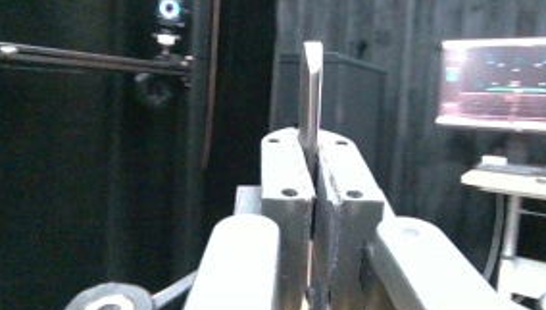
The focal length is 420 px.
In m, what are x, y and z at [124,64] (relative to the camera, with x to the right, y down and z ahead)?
(-0.460, -0.280, 1.272)

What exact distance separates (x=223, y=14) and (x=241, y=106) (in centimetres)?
34.5

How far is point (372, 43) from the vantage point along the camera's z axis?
6.908 ft

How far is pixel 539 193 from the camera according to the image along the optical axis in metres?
1.244

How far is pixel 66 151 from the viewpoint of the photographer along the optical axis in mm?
1224

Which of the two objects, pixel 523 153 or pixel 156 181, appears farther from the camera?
pixel 523 153

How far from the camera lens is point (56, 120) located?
1183 millimetres

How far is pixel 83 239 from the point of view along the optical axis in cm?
131.3

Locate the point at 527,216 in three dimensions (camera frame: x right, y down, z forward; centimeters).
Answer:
(104.6, 25.1, 173.2)

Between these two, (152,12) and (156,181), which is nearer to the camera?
(152,12)

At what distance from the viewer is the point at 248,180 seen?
162.7 cm

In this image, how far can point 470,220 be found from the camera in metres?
1.913

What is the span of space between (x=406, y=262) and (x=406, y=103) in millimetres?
2095

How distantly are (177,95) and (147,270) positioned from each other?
656 mm

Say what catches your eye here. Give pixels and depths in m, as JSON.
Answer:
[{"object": "fork handle", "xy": [310, 95], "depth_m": 0.093}, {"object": "monitor", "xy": [535, 83], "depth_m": 1.567}]

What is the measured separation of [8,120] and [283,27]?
5.293 ft

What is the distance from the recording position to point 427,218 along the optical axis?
202.6cm

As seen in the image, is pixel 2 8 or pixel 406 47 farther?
pixel 406 47
